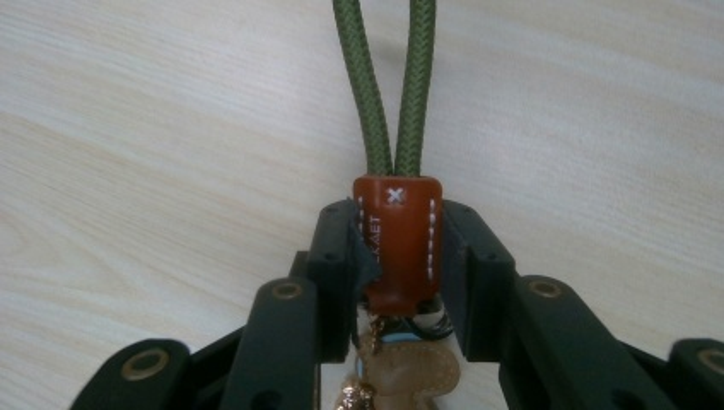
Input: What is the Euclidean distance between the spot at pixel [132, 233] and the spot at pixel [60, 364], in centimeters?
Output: around 6 cm
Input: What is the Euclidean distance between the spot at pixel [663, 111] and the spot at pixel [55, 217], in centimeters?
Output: around 24 cm
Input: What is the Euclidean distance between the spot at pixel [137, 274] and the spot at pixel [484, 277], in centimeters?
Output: around 14 cm
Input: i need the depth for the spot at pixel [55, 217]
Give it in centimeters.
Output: around 15 cm
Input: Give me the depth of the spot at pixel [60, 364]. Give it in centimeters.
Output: around 15 cm
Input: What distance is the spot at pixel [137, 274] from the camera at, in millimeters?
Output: around 147 mm
